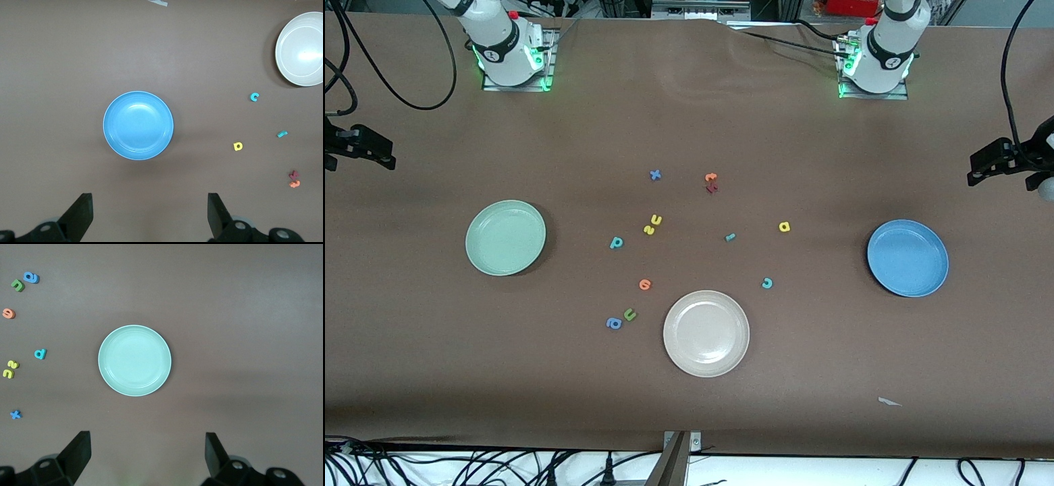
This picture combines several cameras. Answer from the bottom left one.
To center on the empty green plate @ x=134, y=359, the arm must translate left.
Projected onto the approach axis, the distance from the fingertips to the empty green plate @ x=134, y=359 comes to 396 millimetres.
